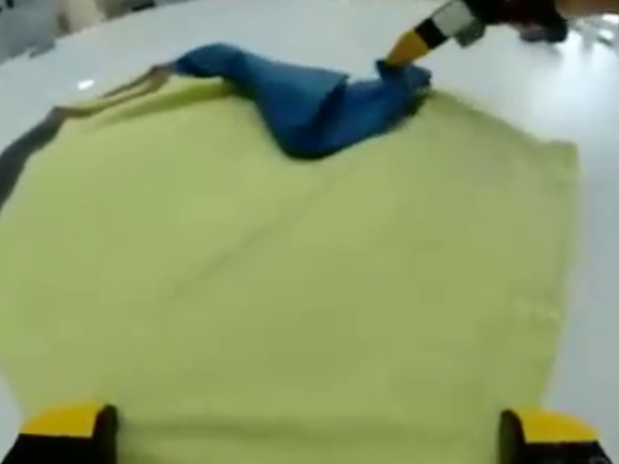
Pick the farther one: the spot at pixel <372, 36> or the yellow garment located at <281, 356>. The spot at pixel <372, 36> is deeper.
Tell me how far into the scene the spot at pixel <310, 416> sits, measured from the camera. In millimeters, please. 118 mm or so.
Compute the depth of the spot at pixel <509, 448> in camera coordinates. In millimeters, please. Close to 89 mm.
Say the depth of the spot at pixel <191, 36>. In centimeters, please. Roughly 53.3 cm from the viewpoint.
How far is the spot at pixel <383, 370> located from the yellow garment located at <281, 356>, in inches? 1.5 in
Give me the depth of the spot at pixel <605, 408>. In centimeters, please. It's about 11.1 cm away.
